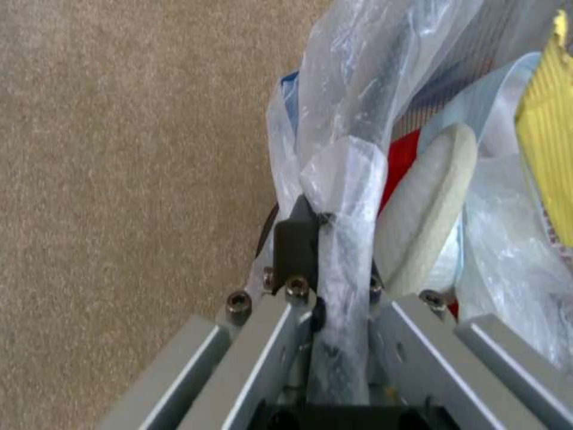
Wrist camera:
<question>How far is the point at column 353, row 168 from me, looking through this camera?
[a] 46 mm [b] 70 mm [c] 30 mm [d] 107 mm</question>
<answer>d</answer>
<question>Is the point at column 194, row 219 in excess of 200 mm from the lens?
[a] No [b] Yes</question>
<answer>b</answer>
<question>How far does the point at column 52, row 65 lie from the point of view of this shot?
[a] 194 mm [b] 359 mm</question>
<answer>b</answer>
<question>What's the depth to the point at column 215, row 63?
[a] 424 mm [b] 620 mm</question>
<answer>a</answer>
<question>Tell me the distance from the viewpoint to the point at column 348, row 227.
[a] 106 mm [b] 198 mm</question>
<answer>a</answer>
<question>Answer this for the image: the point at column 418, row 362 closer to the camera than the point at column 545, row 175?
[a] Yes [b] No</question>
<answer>a</answer>
